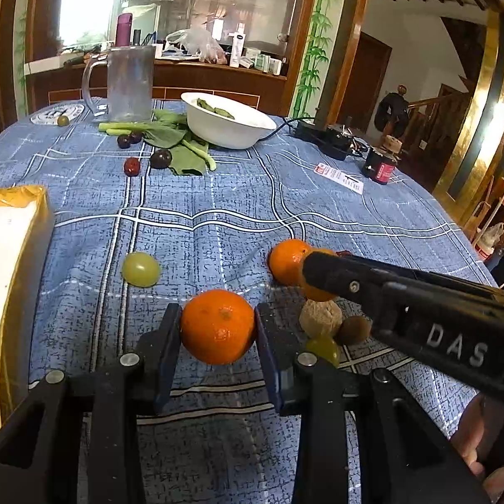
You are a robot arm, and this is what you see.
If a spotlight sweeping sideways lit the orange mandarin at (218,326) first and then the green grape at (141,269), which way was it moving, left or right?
left
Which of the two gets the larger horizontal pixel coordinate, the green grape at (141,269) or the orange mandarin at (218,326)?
the orange mandarin
